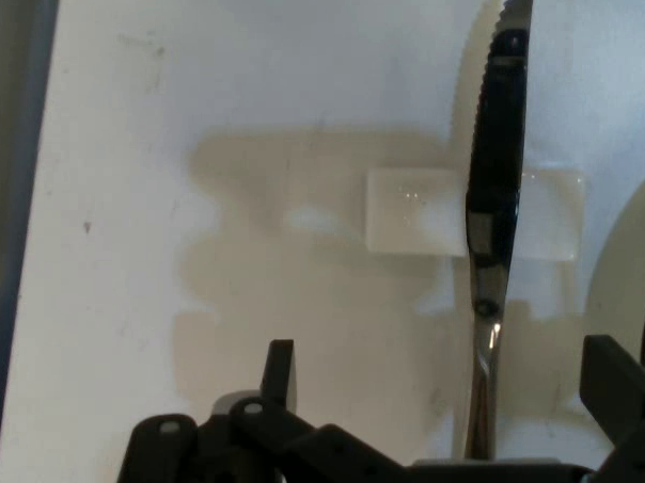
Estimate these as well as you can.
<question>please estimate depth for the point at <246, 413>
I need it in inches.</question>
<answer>5.0</answer>
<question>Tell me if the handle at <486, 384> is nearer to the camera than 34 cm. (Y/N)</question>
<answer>Y.</answer>
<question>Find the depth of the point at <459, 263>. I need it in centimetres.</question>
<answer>24.2</answer>
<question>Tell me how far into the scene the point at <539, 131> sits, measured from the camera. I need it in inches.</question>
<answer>9.0</answer>
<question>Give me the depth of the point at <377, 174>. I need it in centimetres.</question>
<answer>23.4</answer>
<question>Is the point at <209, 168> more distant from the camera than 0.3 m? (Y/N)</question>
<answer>N.</answer>
